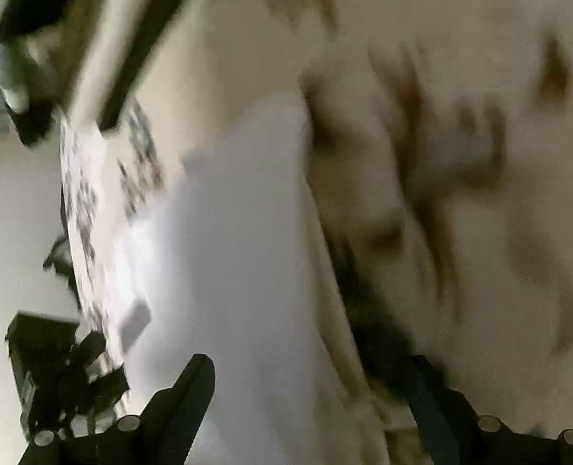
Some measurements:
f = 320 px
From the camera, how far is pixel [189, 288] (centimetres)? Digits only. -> 25
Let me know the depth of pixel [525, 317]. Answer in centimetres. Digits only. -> 9
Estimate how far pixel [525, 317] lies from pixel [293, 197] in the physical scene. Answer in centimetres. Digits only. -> 12
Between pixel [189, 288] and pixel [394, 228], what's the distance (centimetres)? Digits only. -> 18
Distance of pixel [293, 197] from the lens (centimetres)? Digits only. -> 16
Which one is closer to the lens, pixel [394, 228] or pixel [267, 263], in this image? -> pixel [394, 228]
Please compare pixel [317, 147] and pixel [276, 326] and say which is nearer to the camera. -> pixel [317, 147]
